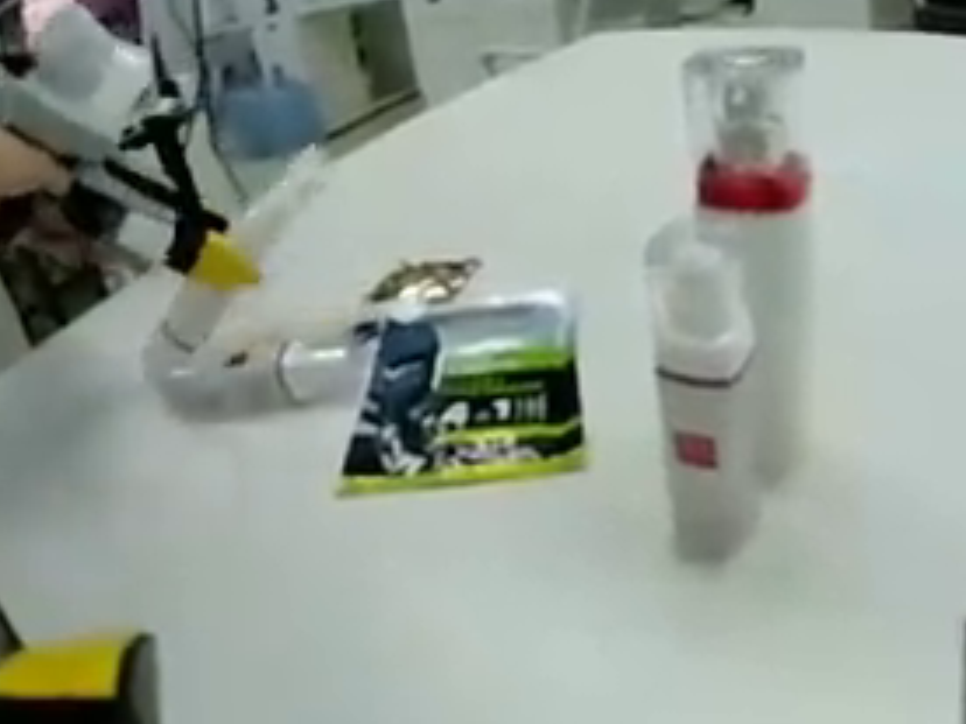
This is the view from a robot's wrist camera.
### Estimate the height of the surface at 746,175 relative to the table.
12.8cm

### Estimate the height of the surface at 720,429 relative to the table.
6.2cm

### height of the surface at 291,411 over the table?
0.0cm

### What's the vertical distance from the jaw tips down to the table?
10.5cm

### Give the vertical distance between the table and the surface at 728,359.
8.7cm

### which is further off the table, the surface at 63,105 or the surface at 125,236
the surface at 63,105

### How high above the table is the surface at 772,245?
10.5cm

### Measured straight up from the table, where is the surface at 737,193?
12.3cm

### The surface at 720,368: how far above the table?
8.5cm

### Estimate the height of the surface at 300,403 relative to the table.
0.0cm

